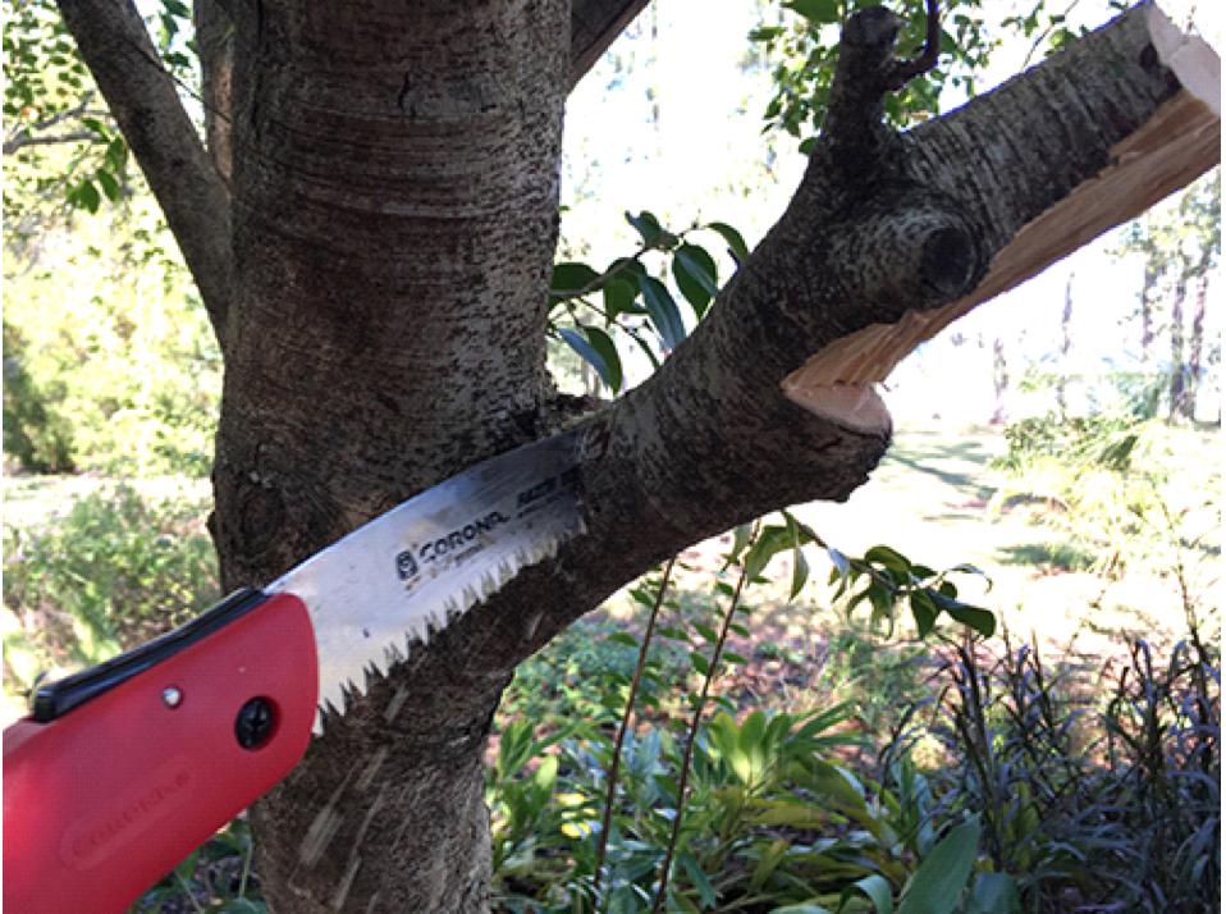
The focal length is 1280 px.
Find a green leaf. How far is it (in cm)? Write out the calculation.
Location: (695, 277)
Endpoints: (687, 243), (705, 312)
Span in pixels = sqrt((705 - 687)^2 + (312 - 243)^2) = 71 px
Physical span ≈ 5.0 cm
Depth = focal length * physical span / span in pixels = 1280 * 5.0 / 71 = 90.1 cm
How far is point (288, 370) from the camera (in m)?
0.721
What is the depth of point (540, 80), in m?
0.686
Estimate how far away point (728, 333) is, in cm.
62.3
